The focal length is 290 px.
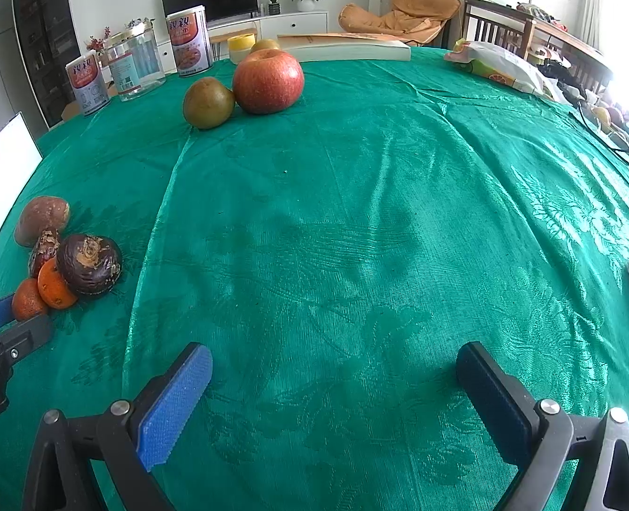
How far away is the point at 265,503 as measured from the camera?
7.6 centimetres

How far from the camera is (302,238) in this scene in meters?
0.150

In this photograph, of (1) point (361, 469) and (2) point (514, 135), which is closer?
(1) point (361, 469)

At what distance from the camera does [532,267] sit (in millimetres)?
129

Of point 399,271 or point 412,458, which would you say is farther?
point 399,271

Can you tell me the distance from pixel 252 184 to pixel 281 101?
0.105 meters

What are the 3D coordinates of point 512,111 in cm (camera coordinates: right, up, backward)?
(23.6, 17.9, -25.9)

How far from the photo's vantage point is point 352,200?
16.6 cm

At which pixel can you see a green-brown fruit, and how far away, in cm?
(208, 102), 21.2 cm

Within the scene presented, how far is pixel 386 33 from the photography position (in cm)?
132.0

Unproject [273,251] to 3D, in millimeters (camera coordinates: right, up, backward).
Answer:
(-21, 2, -146)

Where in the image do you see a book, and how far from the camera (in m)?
(347,48), 0.350 m

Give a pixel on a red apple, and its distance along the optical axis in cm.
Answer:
[268,81], 21.3 cm

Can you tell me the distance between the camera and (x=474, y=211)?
157 millimetres

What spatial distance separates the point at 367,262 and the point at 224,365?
0.081 meters

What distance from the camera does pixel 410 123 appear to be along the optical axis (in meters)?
0.224

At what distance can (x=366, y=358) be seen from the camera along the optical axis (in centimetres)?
11.0

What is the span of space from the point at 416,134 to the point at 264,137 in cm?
12.4

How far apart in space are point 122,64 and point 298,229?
448mm

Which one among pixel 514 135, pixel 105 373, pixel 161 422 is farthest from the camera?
pixel 514 135
